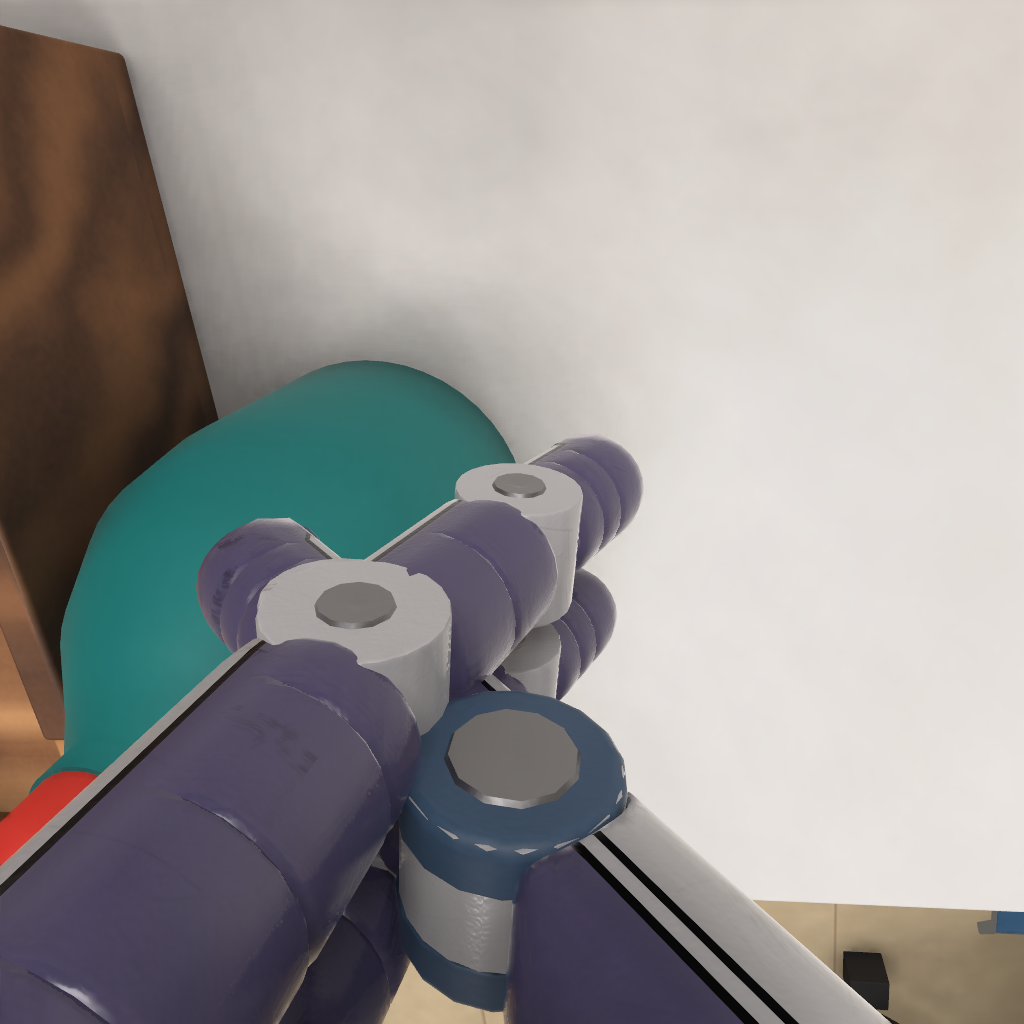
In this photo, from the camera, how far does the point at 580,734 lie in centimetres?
7.6

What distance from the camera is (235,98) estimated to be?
25.8 cm

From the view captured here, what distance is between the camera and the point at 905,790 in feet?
1.007

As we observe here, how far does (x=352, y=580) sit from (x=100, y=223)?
0.217 meters

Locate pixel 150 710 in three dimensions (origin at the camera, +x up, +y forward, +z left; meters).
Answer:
(-0.039, 0.159, 0.070)

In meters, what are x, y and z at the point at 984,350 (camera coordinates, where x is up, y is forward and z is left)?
(0.049, 0.246, -0.142)

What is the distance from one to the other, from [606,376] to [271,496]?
126 millimetres

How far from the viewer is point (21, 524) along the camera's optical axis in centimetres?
20.8

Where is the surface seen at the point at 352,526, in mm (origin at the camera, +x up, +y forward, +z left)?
(-3, 190, 37)

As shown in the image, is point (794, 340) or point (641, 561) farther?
point (641, 561)

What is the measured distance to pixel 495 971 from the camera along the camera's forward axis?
70 millimetres

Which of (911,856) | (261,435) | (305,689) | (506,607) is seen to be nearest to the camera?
(305,689)

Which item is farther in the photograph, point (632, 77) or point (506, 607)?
point (632, 77)

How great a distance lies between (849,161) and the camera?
0.234 meters

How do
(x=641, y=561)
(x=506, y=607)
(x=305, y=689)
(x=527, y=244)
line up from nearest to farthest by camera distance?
(x=305, y=689), (x=506, y=607), (x=527, y=244), (x=641, y=561)

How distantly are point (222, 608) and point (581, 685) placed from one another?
22.7cm

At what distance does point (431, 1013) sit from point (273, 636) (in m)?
1.706

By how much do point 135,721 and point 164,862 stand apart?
123mm

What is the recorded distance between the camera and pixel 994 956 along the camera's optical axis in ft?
4.045

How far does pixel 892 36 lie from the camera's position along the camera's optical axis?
22.1 cm

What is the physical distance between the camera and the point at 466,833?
65 mm

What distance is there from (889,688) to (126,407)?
0.274 meters

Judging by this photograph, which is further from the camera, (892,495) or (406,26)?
(892,495)
